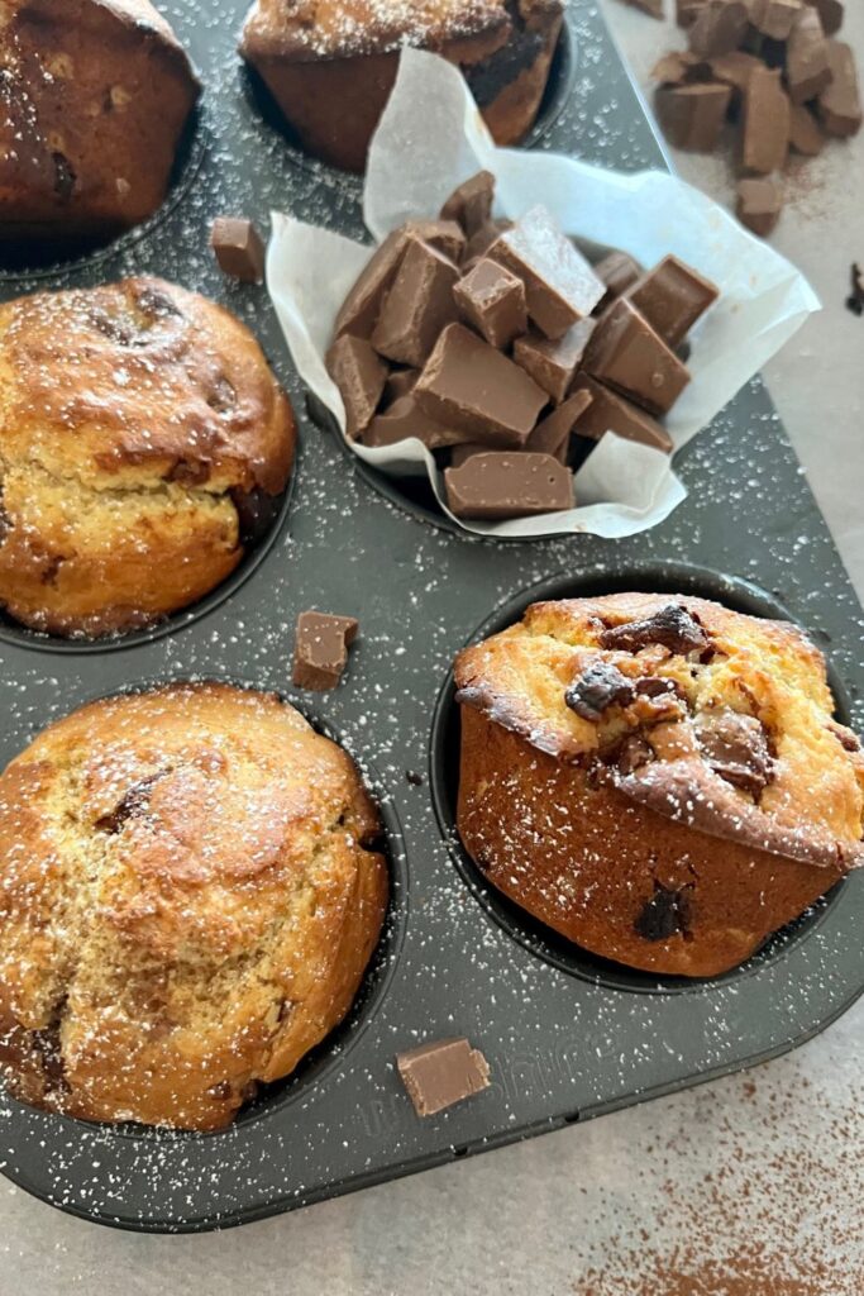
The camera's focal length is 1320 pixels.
The vector from the milk chocolate chunk located at (548, 272) to the spot at (163, 910) has a length of 12 cm.
The vector from the pile of chocolate chunk located at (510, 349) to the muffin tin cavity located at (449, 776) has a length of 7 cm.
The vector from the crumpled paper cup located at (586, 213) to the spot at (49, 1047) has a length of 17 cm.
The vector from the spot at (445, 93) to the spot at (839, 654) has a length of 12 cm.
The distance from the camera to the pile of chocolate chunk located at (510, 349) is 23 cm.
The crumpled paper cup has a depth from the camera of 24 cm.
